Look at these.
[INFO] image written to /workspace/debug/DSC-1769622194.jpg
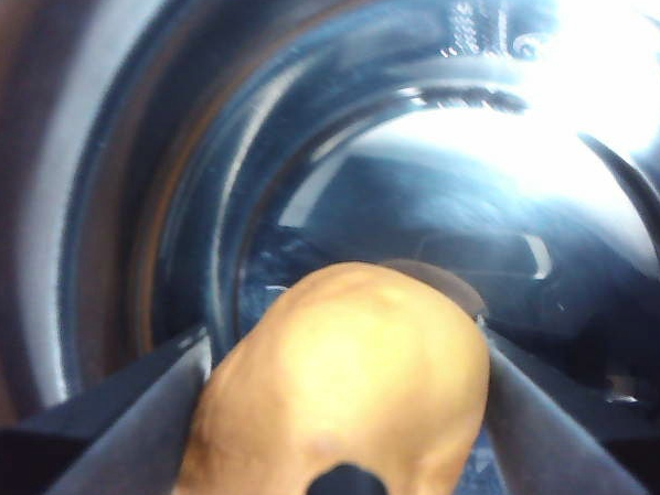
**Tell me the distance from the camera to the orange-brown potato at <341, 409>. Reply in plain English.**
The depth at the orange-brown potato at <341, 409> is 8.6 cm.

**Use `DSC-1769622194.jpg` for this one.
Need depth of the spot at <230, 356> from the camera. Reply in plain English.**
The depth at the spot at <230, 356> is 10.9 cm.

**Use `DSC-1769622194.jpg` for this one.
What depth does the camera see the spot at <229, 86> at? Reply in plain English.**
The z-distance from the camera to the spot at <229, 86> is 13.3 cm.

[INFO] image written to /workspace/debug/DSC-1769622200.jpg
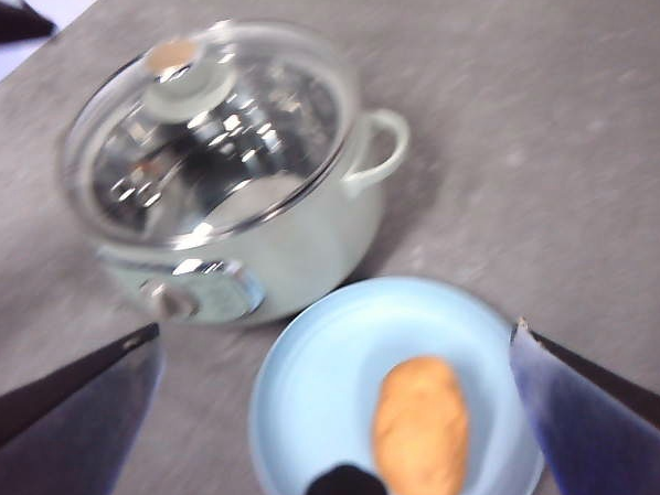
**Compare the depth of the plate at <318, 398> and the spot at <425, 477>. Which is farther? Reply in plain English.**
Of the pair the plate at <318, 398> and the spot at <425, 477>, the one farther out is the plate at <318, 398>.

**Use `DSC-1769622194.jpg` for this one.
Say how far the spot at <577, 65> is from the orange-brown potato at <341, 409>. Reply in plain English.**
The distance of the spot at <577, 65> from the orange-brown potato at <341, 409> is about 10.7 cm.

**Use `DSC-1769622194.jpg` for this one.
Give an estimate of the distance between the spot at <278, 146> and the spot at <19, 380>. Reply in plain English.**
The direct distance between the spot at <278, 146> and the spot at <19, 380> works out to 9.0 cm.

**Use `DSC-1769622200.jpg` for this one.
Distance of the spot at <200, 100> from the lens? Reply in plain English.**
Along the camera's viewing axis, the spot at <200, 100> is 35.0 cm out.

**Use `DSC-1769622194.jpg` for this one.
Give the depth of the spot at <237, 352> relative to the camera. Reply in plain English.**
The photo places the spot at <237, 352> at a depth of 10.6 cm.

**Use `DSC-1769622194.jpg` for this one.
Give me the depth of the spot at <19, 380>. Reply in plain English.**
The photo places the spot at <19, 380> at a depth of 11.5 cm.

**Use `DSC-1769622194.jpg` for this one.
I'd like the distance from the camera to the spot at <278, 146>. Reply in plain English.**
The spot at <278, 146> appears at a camera distance of 15.2 cm.

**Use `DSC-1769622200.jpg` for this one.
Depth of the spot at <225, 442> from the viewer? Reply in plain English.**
Along the camera's viewing axis, the spot at <225, 442> is 38.0 cm out.

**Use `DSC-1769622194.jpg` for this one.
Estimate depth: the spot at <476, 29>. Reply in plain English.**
Relative to the camera, the spot at <476, 29> sits at a depth of 12.9 cm.

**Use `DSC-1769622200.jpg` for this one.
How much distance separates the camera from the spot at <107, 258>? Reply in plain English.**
The spot at <107, 258> has a depth from the camera of 35.4 cm.

